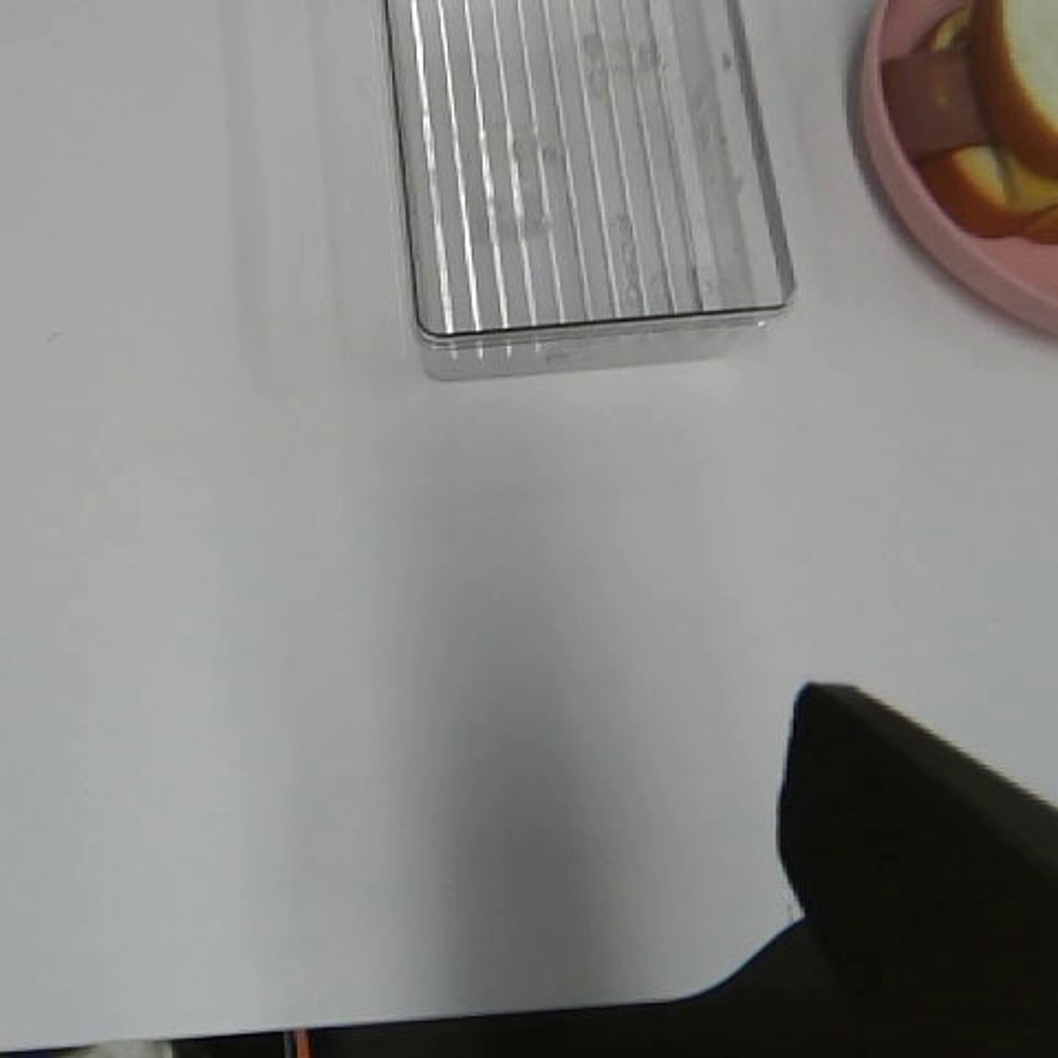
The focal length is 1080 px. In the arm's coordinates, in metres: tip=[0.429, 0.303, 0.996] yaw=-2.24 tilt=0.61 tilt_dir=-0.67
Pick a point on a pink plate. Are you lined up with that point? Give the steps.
Pink plate: pixel (1041, 285)
Going straight down, the gripper lands at: (366, 756)
Gap right in the picture ≈ 0.258 m
Gap up in the picture ≈ 0.180 m
Picture right, in the arm's axes = (cos(yaw), sin(yaw)) = (cos(-2.24), sin(-2.24)) = (-0.620, -0.784)
Picture up, in the arm's axes = (-sin(yaw), cos(yaw)) = (0.784, -0.620)
Move = gap right · picture right + gap up · picture up = 0.258 · (-0.620, -0.784) + 0.180 · (0.784, -0.620) = (-0.019, -0.314) m
Goal = tip + move = (0.429, 0.303) + (-0.019, -0.314) = (0.410, -0.011) m
Distance to move = √((-0.019)² + (-0.314)²) = 0.315 m
Lined up (within 0.02 m)? 0.315 ≥ 0.02, so no
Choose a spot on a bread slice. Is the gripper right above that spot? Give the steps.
Bread slice: pixel (1032, 45)
Going straight down, the gripper lands at: (366, 756)
Gap right in the picture ≈ 0.237 m
Gap up in the picture ≈ 0.252 m
Picture right, in the arm's axes = (cos(yaw), sin(yaw)) = (cos(-2.24), sin(-2.24)) = (-0.620, -0.784)
Picture up, in the arm's axes = (-sin(yaw), cos(yaw)) = (0.784, -0.620)
Move = gap right · picture right + gap up · picture up = 0.237 · (-0.620, -0.784) + 0.252 · (0.784, -0.620) = (0.051, -0.342) m
Goal = tip + move = (0.429, 0.303) + (0.051, -0.342) = (0.480, -0.039) m
Distance to move = √(0.051² + (-0.342)²) = 0.346 m
Lined up (within 0.02 m)? 0.346 ≥ 0.02, so no
